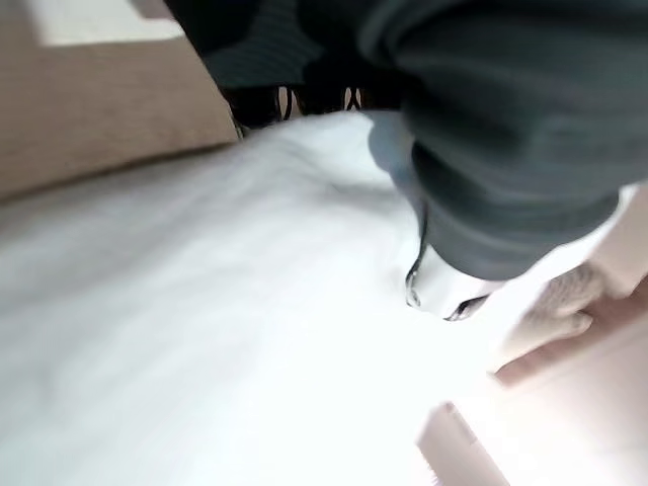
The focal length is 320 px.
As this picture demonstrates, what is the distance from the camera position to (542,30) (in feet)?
0.299

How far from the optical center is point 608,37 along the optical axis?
0.278 ft

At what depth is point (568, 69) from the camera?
0.305ft

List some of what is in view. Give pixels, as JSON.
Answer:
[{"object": "duvet", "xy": [203, 303]}]
